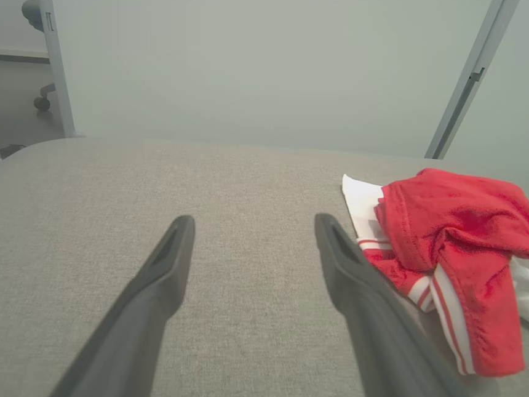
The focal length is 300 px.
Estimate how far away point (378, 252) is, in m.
0.271
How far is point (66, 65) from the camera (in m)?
0.676
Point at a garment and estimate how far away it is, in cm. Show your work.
Position in the image: (446, 224)
Endpoints: (405, 295), (525, 197)
Size in the image = √((525 - 405)² + (295 - 197)²) = 155 px
Physical size ≈ 12.4 cm
Distance = focal length · physical size / size in the image = 300 · 12.4 / 155 = 24.0 cm
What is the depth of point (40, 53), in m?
2.217
